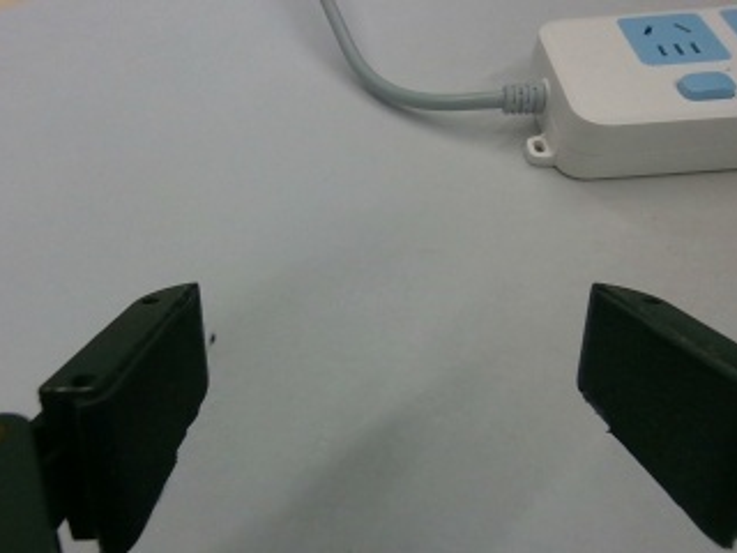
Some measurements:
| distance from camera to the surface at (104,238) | 196 millimetres |
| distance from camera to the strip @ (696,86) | 187 millimetres |
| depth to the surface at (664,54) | 200 millimetres |
